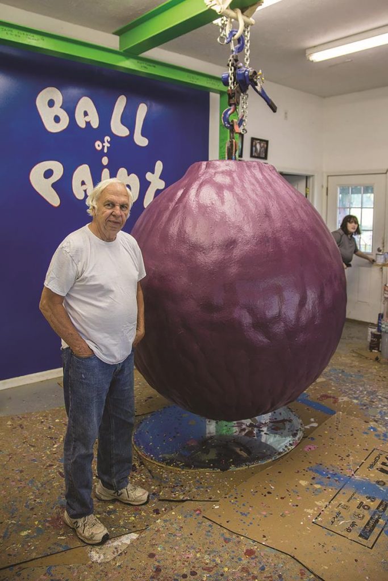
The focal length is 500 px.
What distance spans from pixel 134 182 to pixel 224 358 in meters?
2.62

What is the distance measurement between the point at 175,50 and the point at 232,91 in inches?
104

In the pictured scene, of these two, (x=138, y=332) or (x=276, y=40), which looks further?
(x=276, y=40)

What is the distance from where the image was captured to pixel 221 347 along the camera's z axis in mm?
1823

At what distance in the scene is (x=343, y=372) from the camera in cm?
376

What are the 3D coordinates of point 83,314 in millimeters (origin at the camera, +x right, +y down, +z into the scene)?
(-384, 84, 1727)

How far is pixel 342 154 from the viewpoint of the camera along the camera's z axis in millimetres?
5852

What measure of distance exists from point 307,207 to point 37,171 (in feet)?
7.33

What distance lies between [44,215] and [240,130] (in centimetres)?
203

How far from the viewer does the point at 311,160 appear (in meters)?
5.89

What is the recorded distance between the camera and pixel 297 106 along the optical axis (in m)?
5.62

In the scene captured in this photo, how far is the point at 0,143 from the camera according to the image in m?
3.36

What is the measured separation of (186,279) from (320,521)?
3.38 ft

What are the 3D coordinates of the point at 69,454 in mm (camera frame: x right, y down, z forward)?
(-453, 597, 1813)

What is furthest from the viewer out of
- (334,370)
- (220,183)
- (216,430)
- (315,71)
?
(315,71)

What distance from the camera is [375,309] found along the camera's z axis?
5.64 meters

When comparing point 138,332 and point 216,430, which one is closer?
point 138,332

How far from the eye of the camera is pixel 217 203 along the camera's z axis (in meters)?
1.88

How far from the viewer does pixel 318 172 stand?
6.01 metres

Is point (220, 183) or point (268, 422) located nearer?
point (220, 183)

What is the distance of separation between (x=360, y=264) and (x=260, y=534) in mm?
4486

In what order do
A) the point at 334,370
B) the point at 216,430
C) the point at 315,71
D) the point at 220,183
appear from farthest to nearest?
1. the point at 315,71
2. the point at 334,370
3. the point at 216,430
4. the point at 220,183

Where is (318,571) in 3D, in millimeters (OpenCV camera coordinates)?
(397, 897, 1591)
